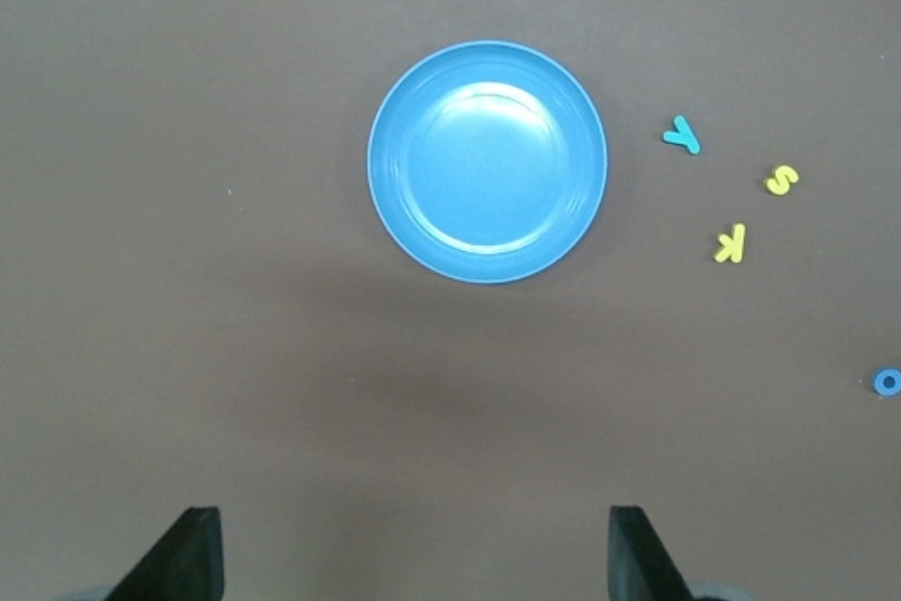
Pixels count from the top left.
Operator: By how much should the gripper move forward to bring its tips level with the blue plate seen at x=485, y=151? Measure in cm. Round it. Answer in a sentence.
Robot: Along where the gripper points, the separation between its tips and the blue plate seen at x=485, y=151 is 40 cm.
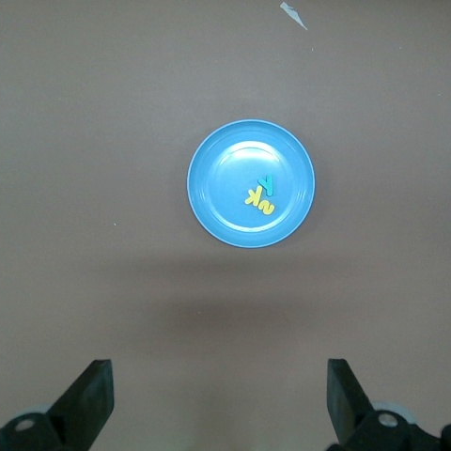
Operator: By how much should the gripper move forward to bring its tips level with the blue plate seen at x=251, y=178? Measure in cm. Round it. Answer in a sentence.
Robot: Along where the gripper points, the separation between its tips and the blue plate seen at x=251, y=178 is 43 cm.
